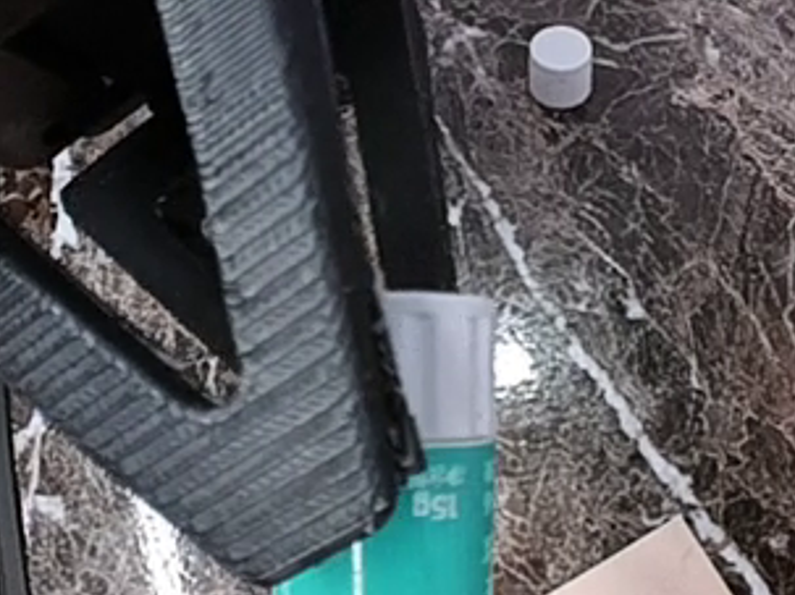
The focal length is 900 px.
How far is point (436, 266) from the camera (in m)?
0.116
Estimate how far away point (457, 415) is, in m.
0.084
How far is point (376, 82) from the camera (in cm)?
12.5
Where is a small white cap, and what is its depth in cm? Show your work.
Location: (560, 56)
Edge pixels: (561, 27), (561, 108)
Size in the image = 108 - 27 = 81 px
True size: about 3.1 cm
Depth = focal length * true size / size in the image = 900 * 3.1 / 81 = 34.4 cm
